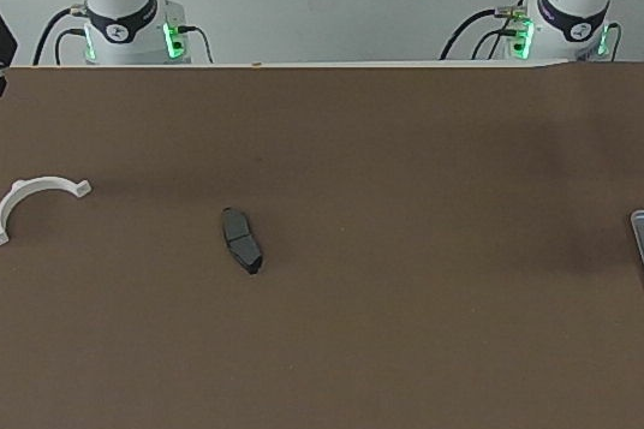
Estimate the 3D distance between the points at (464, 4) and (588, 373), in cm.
125.5
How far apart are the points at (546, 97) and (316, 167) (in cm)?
40.3
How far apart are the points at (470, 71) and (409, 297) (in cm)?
45.4
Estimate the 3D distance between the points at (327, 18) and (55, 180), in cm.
105.5
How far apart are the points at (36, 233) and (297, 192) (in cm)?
37.2
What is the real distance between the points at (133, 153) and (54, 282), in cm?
24.0
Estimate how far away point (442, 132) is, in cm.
116.7
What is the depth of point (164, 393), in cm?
90.6
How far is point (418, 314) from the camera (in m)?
0.977
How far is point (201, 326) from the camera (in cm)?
96.3
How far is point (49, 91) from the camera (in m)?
1.204
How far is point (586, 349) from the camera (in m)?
0.952
